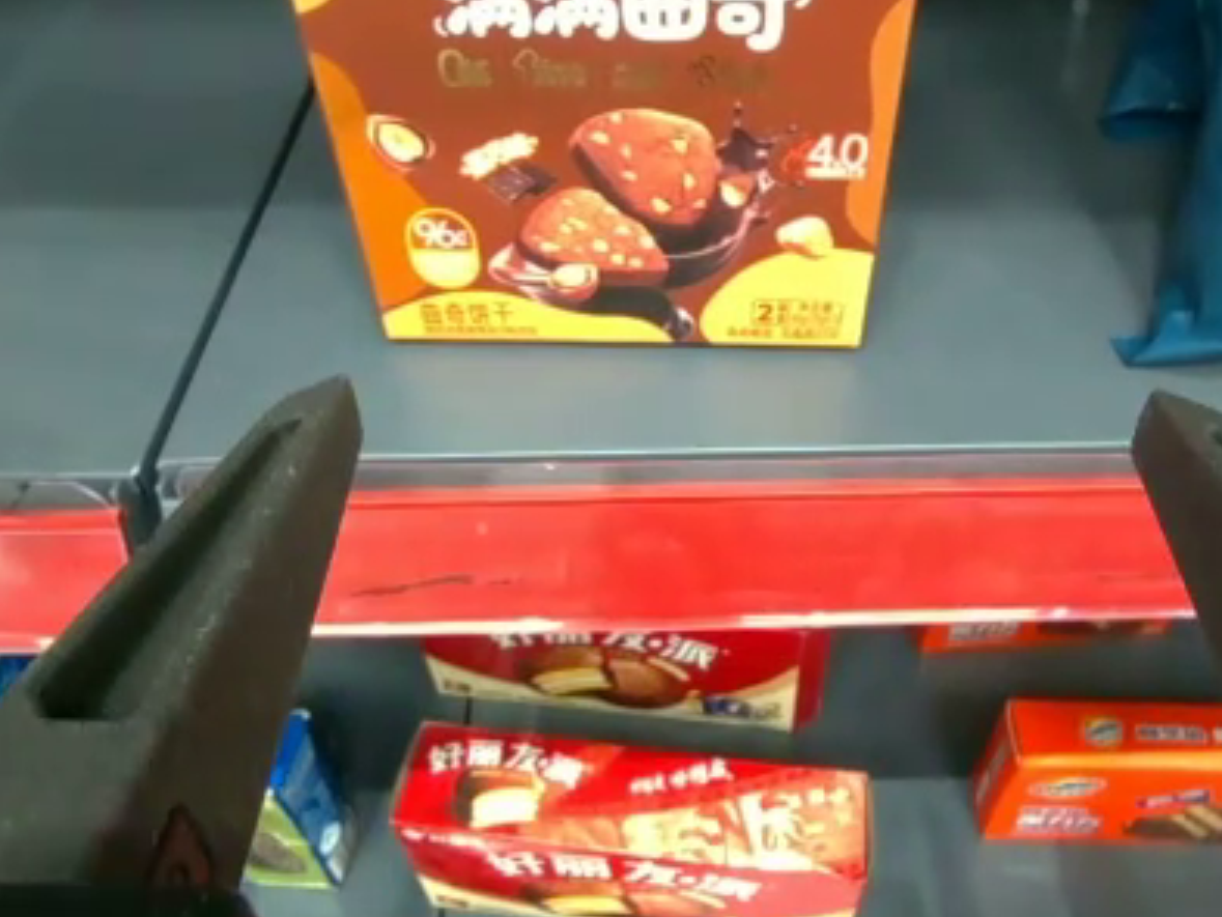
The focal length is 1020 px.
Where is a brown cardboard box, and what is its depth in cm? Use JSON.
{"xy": [611, 107], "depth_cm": 23.2}
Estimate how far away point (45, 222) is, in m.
0.33
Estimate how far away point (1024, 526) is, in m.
0.26
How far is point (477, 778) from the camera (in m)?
0.51
